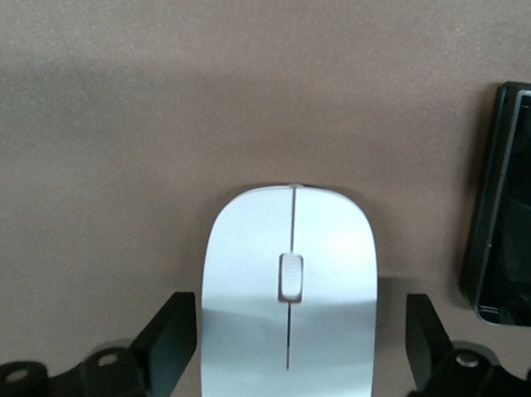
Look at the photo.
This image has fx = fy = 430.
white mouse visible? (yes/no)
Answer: yes
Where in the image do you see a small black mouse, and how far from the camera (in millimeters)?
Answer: I can't spot any small black mouse.
